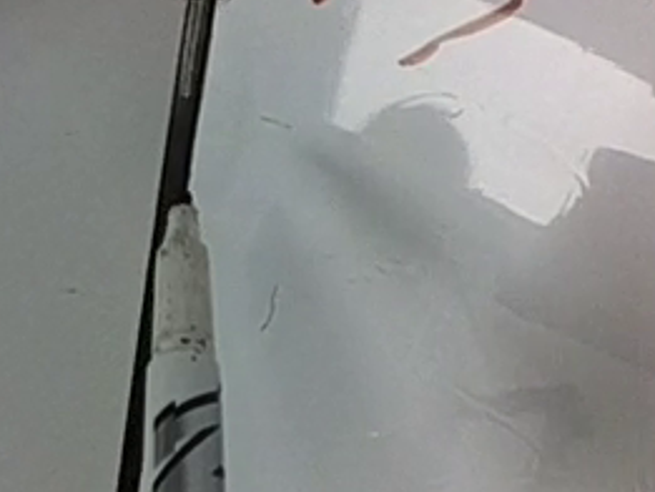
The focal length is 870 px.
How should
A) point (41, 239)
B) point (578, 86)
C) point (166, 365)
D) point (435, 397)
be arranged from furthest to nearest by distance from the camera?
1. point (41, 239)
2. point (435, 397)
3. point (578, 86)
4. point (166, 365)

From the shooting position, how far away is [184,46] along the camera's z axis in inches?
6.52

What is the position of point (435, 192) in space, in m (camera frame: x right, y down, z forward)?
(0.019, -0.010, 0.155)

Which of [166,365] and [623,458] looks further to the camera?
[623,458]

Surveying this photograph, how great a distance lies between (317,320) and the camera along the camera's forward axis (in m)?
0.171

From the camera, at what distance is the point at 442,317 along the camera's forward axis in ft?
0.531

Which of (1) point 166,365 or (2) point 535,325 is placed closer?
(1) point 166,365

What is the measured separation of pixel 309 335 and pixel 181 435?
0.072 m

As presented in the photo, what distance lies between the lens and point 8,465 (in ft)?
0.833

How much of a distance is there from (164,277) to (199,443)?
2.9cm

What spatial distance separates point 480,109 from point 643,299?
0.044 m

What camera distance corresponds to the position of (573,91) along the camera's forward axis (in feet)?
0.461

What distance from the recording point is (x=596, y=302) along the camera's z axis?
0.150 meters

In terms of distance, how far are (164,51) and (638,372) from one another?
0.840 ft

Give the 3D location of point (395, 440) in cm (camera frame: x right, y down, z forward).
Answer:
(1.4, 3.9, 17.4)

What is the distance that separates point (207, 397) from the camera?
107mm

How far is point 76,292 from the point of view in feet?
0.943
